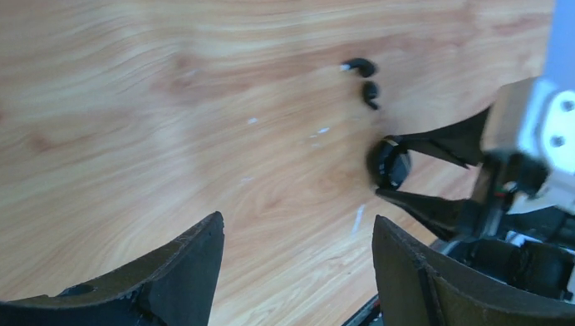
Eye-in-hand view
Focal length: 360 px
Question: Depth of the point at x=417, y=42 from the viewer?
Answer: 13.8 inches

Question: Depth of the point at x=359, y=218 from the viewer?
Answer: 13.6 inches

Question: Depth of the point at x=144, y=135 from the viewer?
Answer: 7.7 inches

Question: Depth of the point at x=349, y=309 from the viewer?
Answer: 14.5 inches

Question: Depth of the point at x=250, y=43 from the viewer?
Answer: 9.0 inches

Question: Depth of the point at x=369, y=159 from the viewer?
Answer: 13.3 inches

